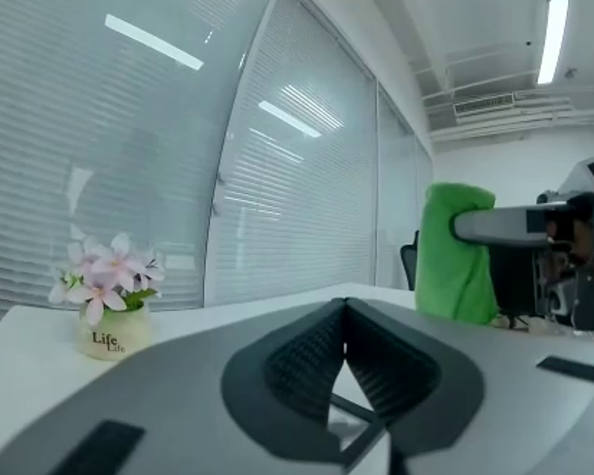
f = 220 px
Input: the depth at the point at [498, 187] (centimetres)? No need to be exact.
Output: 203cm
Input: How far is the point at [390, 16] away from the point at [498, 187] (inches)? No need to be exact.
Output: 99in
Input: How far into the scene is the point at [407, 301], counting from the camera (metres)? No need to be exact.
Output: 0.70m
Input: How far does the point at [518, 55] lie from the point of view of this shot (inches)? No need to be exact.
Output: 43in
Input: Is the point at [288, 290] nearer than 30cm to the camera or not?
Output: no
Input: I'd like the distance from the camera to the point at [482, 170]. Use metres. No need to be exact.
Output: 2.17m
